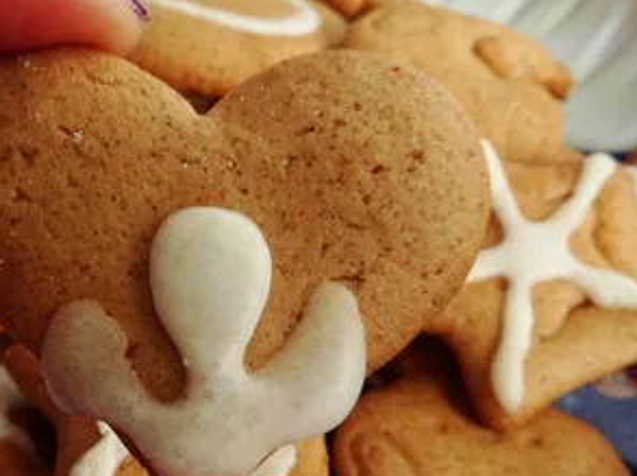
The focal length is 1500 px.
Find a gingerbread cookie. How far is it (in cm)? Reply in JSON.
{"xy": [205, 240], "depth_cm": 14.9}
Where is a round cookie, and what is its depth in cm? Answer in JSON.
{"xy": [220, 24], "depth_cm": 24.4}
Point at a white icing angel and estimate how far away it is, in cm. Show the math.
Location: (214, 357)
Edges: (44, 361), (364, 353)
Apparent size = √((364 - 44)² + (361 - 353)²) = 320 px
Real size ≈ 3.2 cm
Depth = focal length · real size / apparent size = 1500 · 3.2 / 320 = 15.0 cm
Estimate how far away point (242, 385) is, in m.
0.148
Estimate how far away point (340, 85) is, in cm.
15.4
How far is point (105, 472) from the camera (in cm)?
20.2
